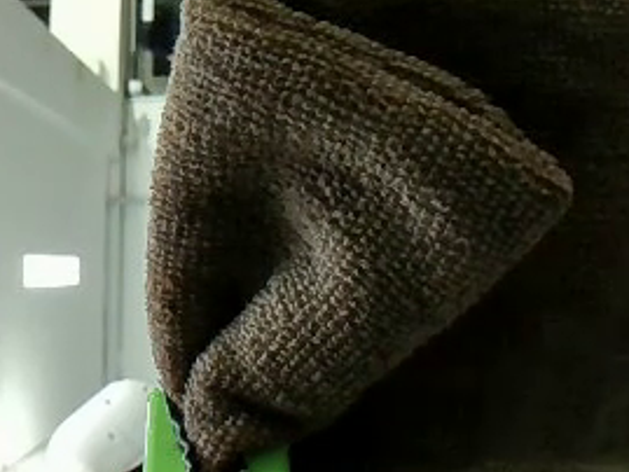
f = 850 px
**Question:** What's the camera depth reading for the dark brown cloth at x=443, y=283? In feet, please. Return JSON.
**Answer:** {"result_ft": 0.4}

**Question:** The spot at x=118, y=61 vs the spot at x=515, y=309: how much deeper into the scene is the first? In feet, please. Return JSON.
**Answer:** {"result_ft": 16.2}

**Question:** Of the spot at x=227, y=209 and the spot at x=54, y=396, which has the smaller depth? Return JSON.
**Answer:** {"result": "spot at x=227, y=209"}

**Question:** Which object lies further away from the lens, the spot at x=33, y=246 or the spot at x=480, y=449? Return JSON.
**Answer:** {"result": "spot at x=33, y=246"}

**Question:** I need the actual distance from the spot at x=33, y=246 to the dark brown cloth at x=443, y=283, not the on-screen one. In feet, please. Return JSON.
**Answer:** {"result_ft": 13.5}

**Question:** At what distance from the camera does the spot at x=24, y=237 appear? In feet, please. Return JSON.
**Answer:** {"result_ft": 12.9}

